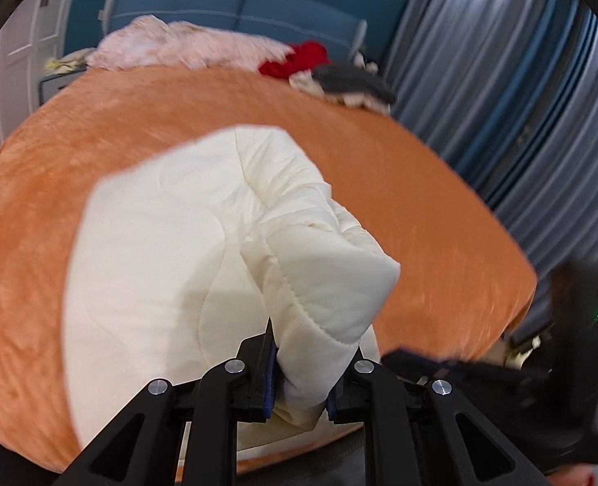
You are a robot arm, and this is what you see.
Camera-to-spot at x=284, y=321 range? 7.9 cm
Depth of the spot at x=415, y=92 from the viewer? 154.6 cm
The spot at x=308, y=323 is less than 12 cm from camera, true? Yes
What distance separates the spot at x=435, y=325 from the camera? 30.2 cm
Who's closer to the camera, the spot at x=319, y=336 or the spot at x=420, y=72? The spot at x=319, y=336
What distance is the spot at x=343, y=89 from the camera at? 99.6 cm
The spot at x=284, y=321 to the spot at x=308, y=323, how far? 1.0 cm
